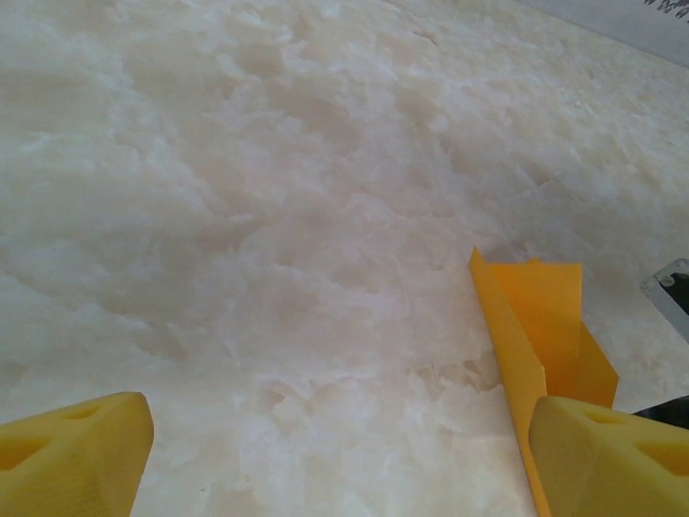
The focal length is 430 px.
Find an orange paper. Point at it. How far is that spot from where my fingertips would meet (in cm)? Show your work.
Where the fingertips would meet: at (341, 416), depth ≈ 9.4 cm
Orange paper: at (549, 354), depth ≈ 28.8 cm
Forward = object depth - fingertip depth = 28.8 - 9.4 = 19.4 cm
Right of the fingertips ≈ 14.4 cm
Down from the fingertips ≈ 2.9 cm
Distance = √(forward² + right² + down²) = √(19.4² + 14.4² + 2.9²) = 24.3 cm
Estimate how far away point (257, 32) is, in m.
0.325
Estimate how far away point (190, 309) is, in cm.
23.0
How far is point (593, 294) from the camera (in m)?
0.347
